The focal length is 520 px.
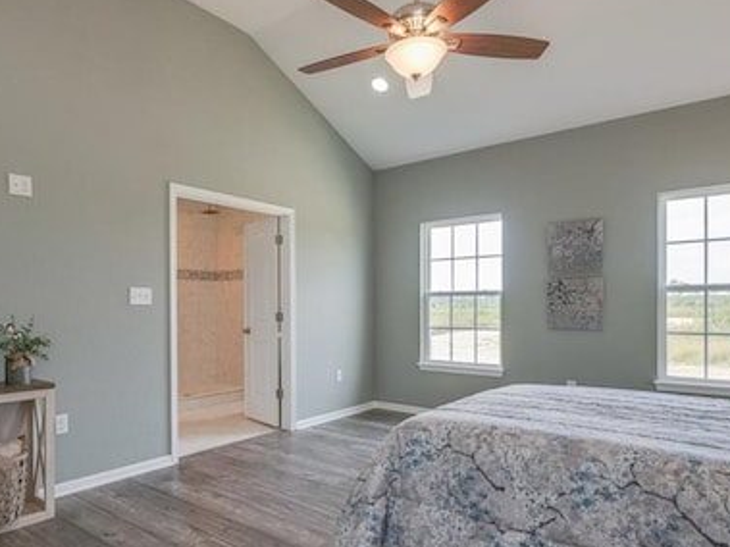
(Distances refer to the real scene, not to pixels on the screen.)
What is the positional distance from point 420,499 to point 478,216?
11.8 ft

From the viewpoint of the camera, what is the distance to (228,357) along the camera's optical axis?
6.36 metres

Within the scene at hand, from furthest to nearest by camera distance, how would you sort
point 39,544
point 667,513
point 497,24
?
1. point 497,24
2. point 39,544
3. point 667,513

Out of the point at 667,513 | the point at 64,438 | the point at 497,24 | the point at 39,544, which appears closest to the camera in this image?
the point at 667,513

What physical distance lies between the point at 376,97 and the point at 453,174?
3.78 feet

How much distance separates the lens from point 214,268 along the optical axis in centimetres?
650

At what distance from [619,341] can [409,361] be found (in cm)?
205

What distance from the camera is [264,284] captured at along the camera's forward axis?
5052mm

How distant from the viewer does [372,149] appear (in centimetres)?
564

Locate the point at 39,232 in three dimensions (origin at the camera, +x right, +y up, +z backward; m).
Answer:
(-2.03, 0.26, -3.07)

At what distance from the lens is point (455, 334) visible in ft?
17.7

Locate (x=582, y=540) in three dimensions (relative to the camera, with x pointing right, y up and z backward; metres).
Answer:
(0.73, -0.91, -1.78)

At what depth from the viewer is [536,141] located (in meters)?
4.95

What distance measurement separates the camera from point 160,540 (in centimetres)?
252

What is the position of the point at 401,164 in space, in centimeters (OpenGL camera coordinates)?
(38, 119, -578)

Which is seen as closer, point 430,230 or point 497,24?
point 497,24

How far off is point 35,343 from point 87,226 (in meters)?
0.87

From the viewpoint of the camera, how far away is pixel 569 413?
7.72ft

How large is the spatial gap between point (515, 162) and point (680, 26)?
5.41 feet

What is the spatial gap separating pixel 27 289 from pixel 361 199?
358cm

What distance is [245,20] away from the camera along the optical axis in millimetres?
4306

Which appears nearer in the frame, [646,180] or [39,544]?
[39,544]
